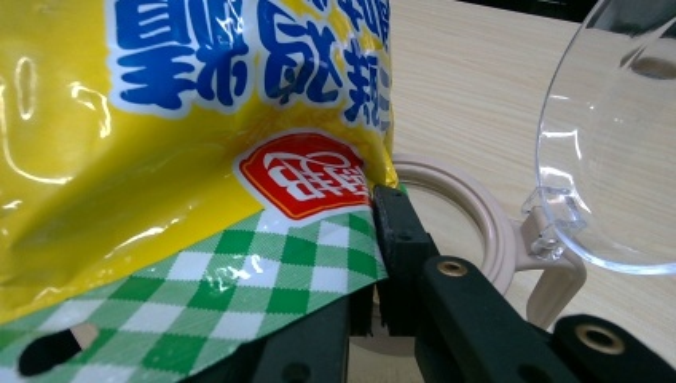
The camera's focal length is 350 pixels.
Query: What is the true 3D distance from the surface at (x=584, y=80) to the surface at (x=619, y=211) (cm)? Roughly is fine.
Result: The distance is about 18 cm.
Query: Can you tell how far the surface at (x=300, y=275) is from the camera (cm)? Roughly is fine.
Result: Around 7 cm.
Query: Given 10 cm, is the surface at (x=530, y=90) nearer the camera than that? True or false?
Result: false
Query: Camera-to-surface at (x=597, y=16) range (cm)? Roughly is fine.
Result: It's roughly 10 cm from the lens.
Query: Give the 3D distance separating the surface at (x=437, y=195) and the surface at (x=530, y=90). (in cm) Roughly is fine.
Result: Close to 27 cm.
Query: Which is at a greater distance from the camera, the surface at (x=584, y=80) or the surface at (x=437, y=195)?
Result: I think the surface at (x=437, y=195).
